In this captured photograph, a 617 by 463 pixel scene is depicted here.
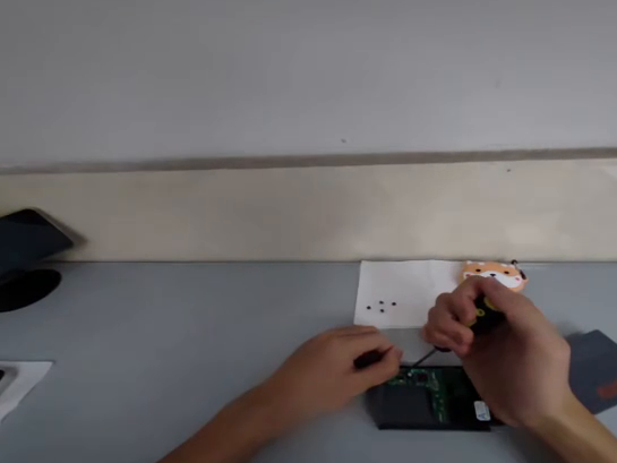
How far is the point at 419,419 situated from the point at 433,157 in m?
0.31

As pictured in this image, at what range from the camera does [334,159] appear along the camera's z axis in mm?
359

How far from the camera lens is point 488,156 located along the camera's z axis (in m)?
0.32

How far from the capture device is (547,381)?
0.17 m

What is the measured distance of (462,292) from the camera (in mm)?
218

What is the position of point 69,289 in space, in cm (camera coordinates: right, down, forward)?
(-31.4, 10.5, 52.4)

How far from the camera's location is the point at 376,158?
13.78 inches

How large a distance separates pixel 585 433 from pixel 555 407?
2.6 centimetres

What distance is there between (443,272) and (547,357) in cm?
24.2

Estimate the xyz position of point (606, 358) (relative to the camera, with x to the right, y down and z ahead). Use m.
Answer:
(0.263, 0.148, 0.265)

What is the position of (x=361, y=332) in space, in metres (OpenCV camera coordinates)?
(0.049, 0.121, 0.306)

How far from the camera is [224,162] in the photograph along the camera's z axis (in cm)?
37.6

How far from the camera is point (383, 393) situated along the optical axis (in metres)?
0.28

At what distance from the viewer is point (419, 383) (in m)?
0.30

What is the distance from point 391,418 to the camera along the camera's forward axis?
27.1cm
